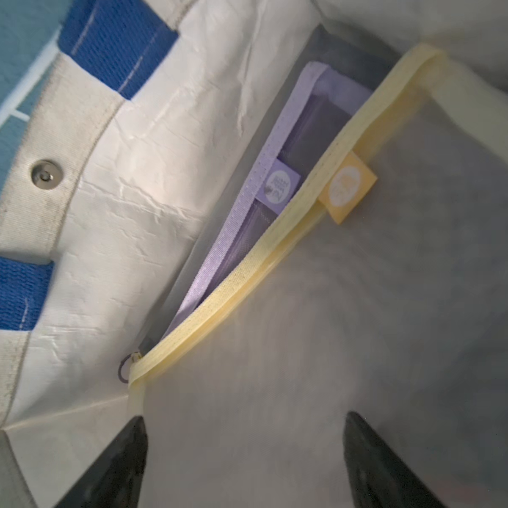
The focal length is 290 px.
required lateral move for the purple pouch near [281, 187] ... Right
Image vertical correction to aim the gripper at the purple pouch near [281, 187] ... Up
depth to the purple pouch near [281, 187] ... 5.5 inches
